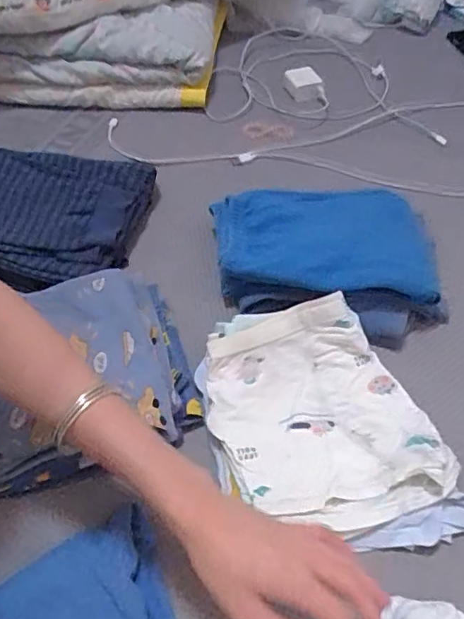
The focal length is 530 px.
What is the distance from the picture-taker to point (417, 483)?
0.489 metres

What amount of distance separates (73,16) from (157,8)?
0.458 ft

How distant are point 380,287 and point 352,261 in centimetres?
4.4

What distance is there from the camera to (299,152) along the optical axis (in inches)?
31.88

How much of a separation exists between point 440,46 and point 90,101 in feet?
2.291

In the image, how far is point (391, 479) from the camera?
0.493 meters

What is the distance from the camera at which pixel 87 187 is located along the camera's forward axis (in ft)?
2.160

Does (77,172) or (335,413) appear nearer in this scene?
(335,413)

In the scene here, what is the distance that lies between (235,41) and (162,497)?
2.979 feet

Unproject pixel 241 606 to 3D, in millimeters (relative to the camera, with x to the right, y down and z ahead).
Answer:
(5, 187, 355)

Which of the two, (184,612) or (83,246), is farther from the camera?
(83,246)

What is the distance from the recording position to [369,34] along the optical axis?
1.039 m

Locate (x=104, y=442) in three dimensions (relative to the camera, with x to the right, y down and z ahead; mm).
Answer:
(-89, 92, 374)

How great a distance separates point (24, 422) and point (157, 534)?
15.3 cm

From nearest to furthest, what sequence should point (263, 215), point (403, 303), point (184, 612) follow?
point (184, 612) → point (403, 303) → point (263, 215)

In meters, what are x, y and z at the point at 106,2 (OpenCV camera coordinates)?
(-0.198, -0.486, 0.798)

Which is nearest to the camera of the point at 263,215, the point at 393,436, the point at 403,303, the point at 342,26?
the point at 393,436

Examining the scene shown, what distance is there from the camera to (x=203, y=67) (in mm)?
811

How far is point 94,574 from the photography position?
1.455ft

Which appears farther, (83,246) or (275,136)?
(275,136)

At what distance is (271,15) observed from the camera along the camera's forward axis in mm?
940

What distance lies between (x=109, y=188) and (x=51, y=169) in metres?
0.092

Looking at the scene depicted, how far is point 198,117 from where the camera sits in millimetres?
857
